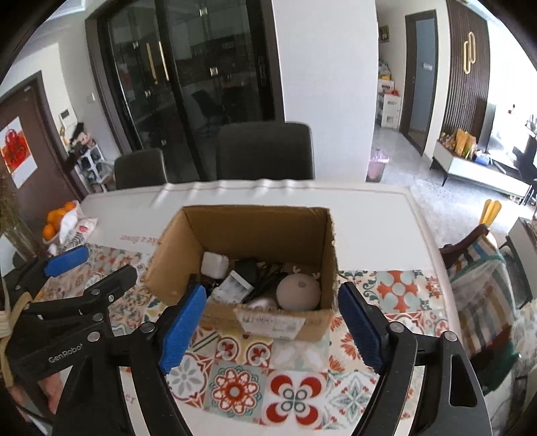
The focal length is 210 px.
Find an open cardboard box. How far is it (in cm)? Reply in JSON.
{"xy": [241, 231], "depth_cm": 33.1}
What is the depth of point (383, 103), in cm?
250.5
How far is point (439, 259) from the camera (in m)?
0.35
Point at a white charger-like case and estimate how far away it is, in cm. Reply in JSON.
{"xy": [235, 285], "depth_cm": 33.3}
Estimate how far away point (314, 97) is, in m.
1.06
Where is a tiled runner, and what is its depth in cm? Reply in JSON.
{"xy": [235, 379], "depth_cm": 26.0}
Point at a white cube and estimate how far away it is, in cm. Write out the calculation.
Location: (214, 265)
Edges: (212, 278), (217, 253)
Apparent size = sqrt((217 - 212)**2 + (278 - 253)**2) = 25 px
Physical size ~ 4.7 cm
Depth = focal length * physical size / apparent size = 210 * 4.7 / 25 = 39.5 cm
